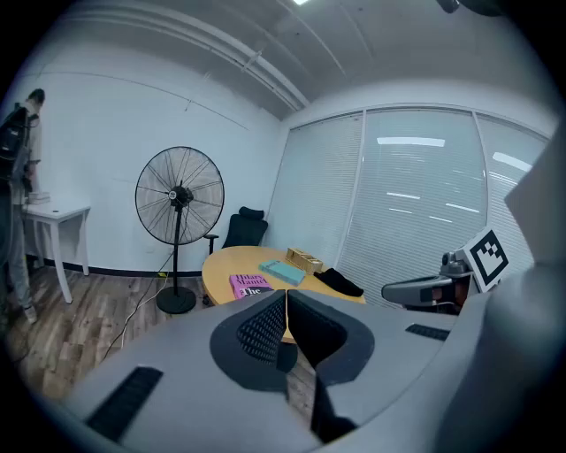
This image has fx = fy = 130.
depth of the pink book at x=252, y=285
Around 51.5 cm.
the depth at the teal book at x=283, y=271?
Maybe 73.3 cm.
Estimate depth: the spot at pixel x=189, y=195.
Depth: 93.7 cm.
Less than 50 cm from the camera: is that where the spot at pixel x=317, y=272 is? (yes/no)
No
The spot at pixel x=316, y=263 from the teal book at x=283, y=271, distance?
The distance is about 25.4 cm.
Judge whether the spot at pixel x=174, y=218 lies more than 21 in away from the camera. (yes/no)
Yes
